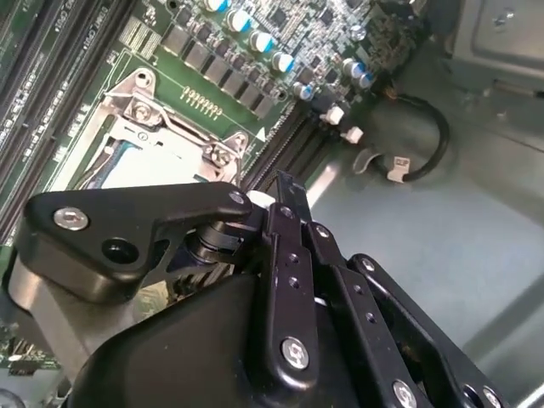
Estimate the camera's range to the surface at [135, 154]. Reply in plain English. The z-distance from the camera to the surface at [135, 154] is 156 mm.
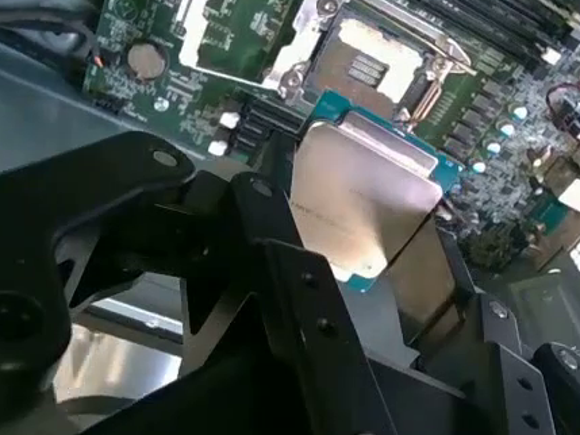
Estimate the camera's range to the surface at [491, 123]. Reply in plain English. The z-distance from the camera to the surface at [491, 123] is 315 mm.
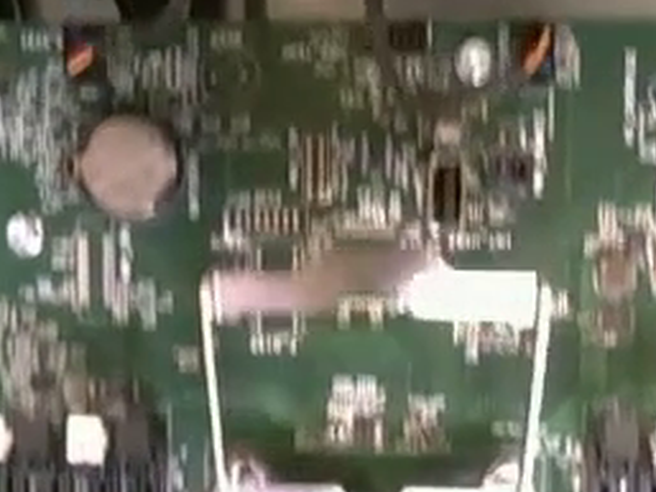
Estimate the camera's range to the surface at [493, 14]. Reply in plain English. The z-distance from the camera to the surface at [493, 14] is 218 mm.
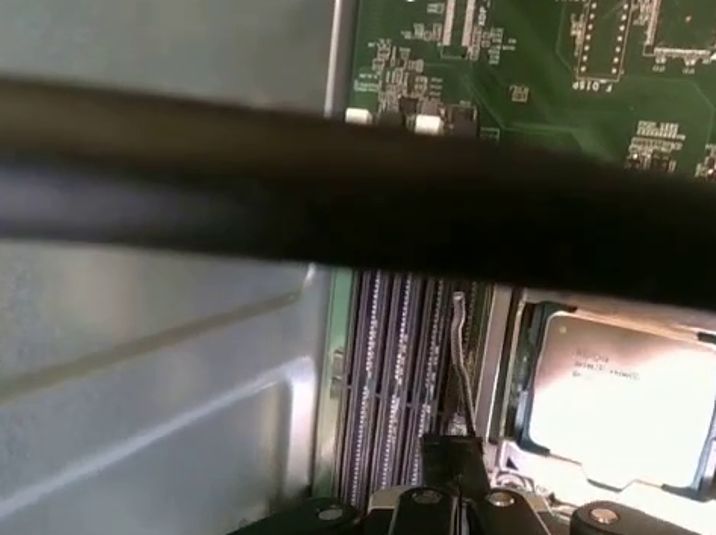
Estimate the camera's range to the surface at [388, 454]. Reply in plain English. The z-distance from the camera to the surface at [388, 454] is 188 mm.
